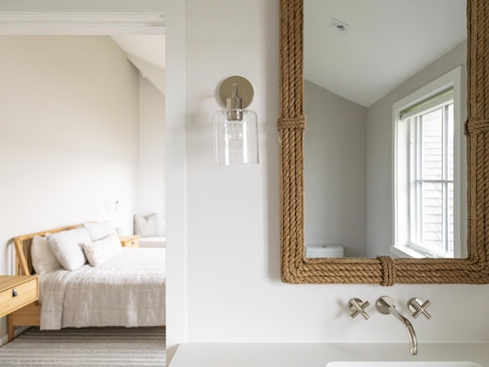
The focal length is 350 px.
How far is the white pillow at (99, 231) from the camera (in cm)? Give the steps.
Edge pixels: (84, 227), (115, 227)
Physical span ≈ 37.7 cm
Apparent span = 115 - 84 = 31 px
Depth = focal length × physical span / apparent span = 350 × 37.7 / 31 = 425.6 cm
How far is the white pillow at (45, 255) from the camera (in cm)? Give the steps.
Edge pixels: (35, 236), (54, 271)
Physical span ≈ 36.8 cm
Apparent span = √((54 - 35)² + (271 - 236)²) = 40 px
Depth = focal length × physical span / apparent span = 350 × 36.8 / 40 = 322.0 cm
